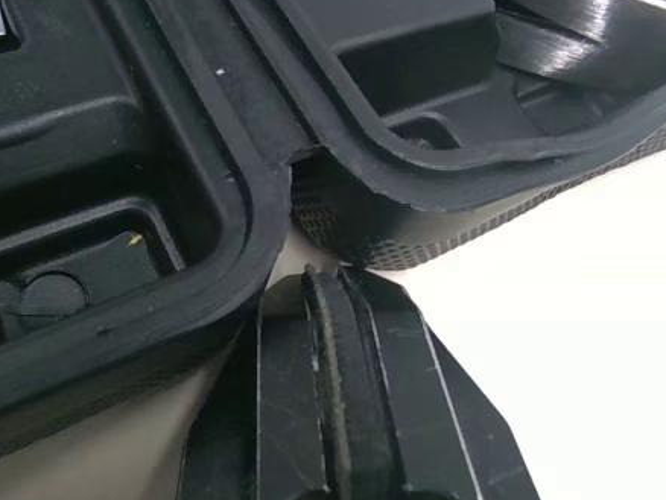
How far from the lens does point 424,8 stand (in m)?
0.102

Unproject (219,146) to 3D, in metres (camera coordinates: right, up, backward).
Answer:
(-0.015, 0.013, -0.077)

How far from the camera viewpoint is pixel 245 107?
0.081 m

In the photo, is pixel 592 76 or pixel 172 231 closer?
pixel 172 231

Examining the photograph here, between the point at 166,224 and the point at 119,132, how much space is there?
1.5cm

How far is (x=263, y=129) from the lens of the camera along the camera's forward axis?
0.079 meters

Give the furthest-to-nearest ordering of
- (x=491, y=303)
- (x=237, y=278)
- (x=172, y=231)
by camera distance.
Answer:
(x=491, y=303) → (x=172, y=231) → (x=237, y=278)

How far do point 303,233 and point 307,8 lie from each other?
37 millimetres

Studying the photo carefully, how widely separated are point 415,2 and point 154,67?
0.047 metres

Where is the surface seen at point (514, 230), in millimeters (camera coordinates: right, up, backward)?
(35, 4, -118)

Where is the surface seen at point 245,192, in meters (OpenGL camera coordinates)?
(-0.011, 0.007, -0.073)

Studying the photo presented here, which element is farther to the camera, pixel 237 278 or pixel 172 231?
pixel 172 231

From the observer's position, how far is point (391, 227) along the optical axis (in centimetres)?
8.3

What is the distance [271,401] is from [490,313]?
56mm

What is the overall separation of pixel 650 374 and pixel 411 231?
0.057 m

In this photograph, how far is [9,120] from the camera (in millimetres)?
81

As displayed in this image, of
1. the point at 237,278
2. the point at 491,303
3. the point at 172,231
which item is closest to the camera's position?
the point at 237,278

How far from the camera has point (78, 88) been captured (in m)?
0.085

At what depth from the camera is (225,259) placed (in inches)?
2.64

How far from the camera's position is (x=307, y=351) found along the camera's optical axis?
0.070 m

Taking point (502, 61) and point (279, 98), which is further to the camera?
point (502, 61)

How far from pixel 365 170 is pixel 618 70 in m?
0.064

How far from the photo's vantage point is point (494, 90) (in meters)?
0.112
